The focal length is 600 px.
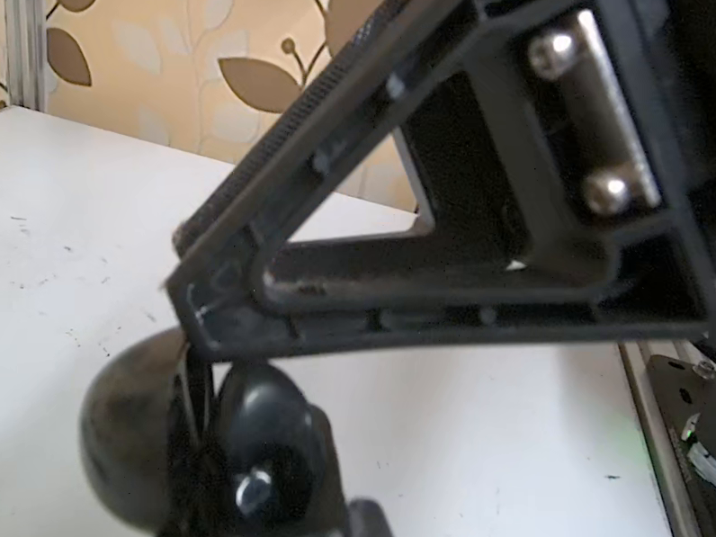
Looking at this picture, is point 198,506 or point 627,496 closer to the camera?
point 198,506

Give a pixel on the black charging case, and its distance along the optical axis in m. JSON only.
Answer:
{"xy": [259, 448], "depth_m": 0.097}

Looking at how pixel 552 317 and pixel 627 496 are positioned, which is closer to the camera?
pixel 552 317

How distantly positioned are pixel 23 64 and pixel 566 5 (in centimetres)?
82.0

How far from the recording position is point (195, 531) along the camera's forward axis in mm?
85

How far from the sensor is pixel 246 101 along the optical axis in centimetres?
71.5

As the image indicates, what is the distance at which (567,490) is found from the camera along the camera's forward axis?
38.2 centimetres

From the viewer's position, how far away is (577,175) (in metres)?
0.10

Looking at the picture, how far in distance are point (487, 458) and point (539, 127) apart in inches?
12.65

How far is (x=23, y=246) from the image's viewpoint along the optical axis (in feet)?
1.52

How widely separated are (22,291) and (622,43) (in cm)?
43.5

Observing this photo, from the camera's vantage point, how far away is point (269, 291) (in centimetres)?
9.9

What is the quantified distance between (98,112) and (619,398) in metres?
0.67

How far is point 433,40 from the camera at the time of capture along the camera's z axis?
0.09 meters

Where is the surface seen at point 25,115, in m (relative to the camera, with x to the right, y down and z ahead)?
(-0.411, -0.176, 0.680)

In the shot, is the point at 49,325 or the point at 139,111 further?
the point at 139,111

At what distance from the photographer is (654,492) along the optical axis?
39.7 cm

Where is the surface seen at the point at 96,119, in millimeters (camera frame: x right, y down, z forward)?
(-359, -191, 769)
